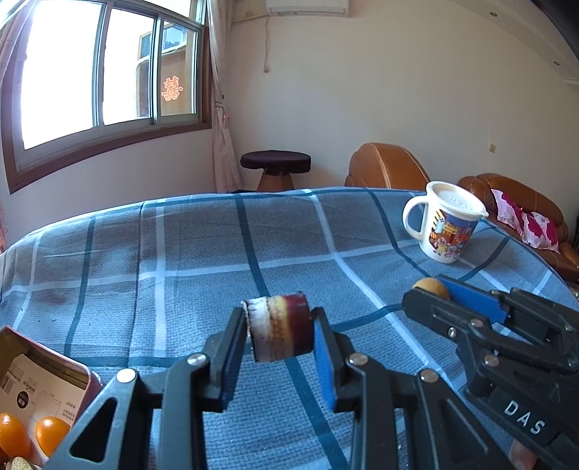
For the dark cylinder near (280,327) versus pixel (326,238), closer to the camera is the dark cylinder near (280,327).
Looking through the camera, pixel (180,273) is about 235 mm away.
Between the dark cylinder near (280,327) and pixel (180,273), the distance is 175 mm.
